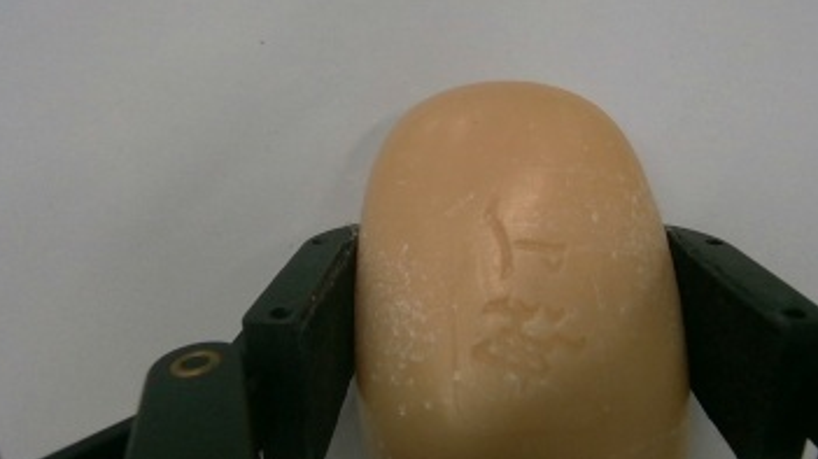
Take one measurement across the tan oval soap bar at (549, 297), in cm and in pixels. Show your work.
Actual span ≈ 5.2 cm
Opposite edges: (357, 297), (677, 297)
Apparent span = 677 - 357 = 320 px
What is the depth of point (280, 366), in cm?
6.7
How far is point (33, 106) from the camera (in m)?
0.122
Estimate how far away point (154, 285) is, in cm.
10.8
